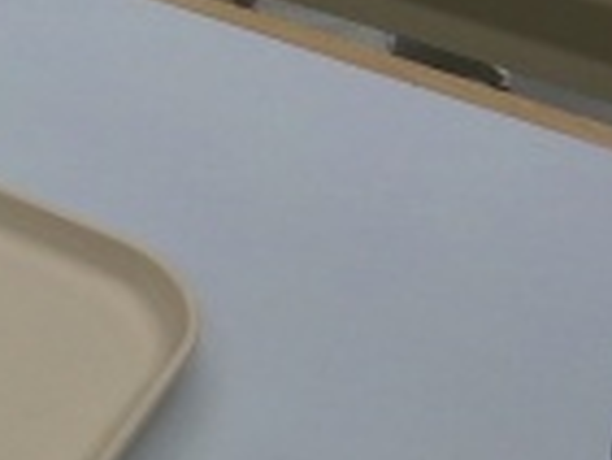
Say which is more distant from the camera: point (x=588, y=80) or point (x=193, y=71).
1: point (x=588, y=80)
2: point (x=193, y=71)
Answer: 1
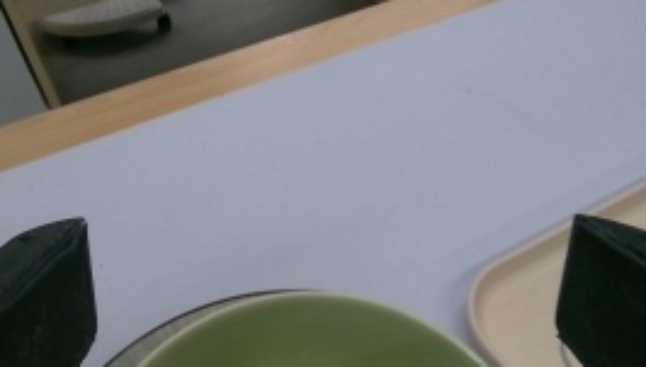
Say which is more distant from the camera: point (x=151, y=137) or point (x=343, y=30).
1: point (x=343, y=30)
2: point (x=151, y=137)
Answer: 1
